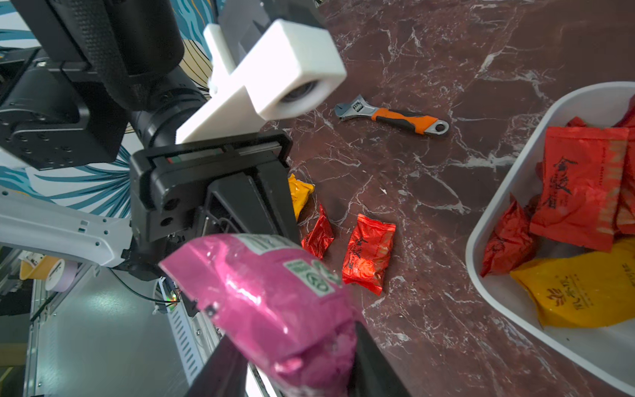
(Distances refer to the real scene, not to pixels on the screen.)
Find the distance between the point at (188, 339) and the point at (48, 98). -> 42.7 centimeters.
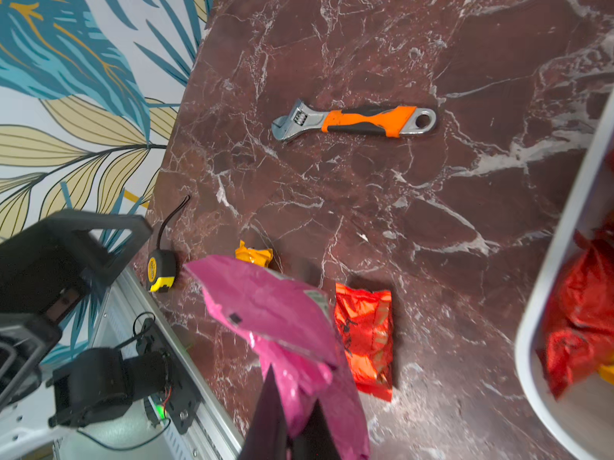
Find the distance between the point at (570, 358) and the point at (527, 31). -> 23.5 centimeters.
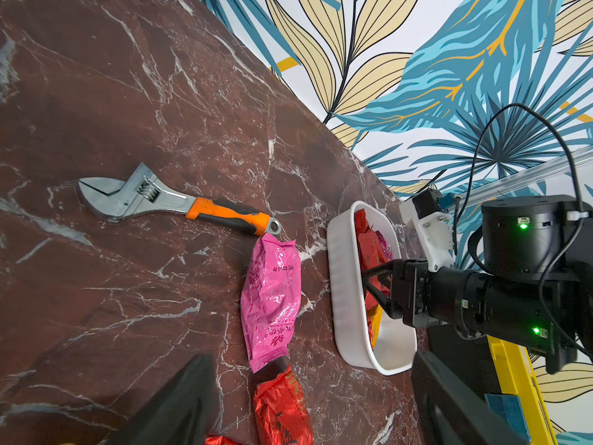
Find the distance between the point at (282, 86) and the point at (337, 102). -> 13.6 centimeters.
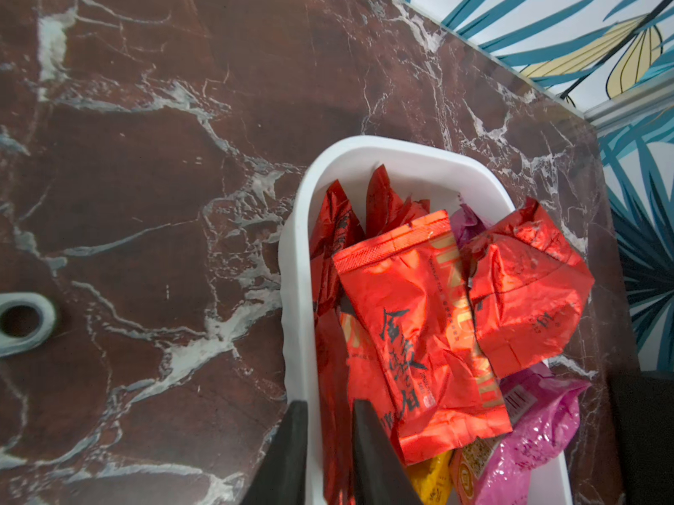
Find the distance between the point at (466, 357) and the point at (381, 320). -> 4.2 centimeters.
